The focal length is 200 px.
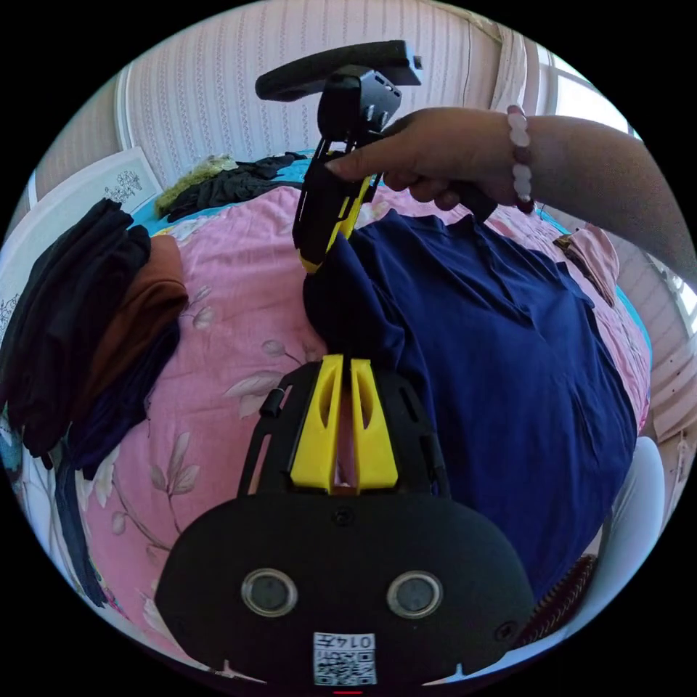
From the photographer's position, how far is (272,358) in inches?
6.85

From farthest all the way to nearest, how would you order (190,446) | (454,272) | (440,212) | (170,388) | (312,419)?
1. (440,212)
2. (454,272)
3. (170,388)
4. (190,446)
5. (312,419)

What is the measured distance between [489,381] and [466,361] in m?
0.03

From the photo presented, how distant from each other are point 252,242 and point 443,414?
13.37 inches

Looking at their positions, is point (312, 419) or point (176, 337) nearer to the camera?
point (312, 419)

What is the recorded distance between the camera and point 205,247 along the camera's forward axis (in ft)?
0.88

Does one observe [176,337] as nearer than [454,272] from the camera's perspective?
Yes

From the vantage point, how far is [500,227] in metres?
0.37

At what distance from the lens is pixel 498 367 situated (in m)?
0.17

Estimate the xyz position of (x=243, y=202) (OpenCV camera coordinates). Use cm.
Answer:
(-27.2, -38.7, 39.0)

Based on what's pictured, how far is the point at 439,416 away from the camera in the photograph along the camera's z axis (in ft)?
0.49

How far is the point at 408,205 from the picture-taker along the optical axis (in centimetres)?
35.4

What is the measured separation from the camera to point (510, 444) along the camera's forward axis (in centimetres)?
13.3

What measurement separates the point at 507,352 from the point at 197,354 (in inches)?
12.63

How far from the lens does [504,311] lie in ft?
0.70

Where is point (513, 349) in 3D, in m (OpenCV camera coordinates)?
(0.175, -0.007, 0.179)

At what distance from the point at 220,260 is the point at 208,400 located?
213mm

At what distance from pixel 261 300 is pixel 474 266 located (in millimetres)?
306

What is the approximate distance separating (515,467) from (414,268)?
0.24 m

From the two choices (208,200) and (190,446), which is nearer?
(190,446)

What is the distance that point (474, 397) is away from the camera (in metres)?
0.16

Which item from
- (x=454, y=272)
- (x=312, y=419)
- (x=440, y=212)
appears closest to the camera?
(x=312, y=419)

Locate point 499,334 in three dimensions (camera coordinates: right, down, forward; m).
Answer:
(0.165, -0.024, 0.191)
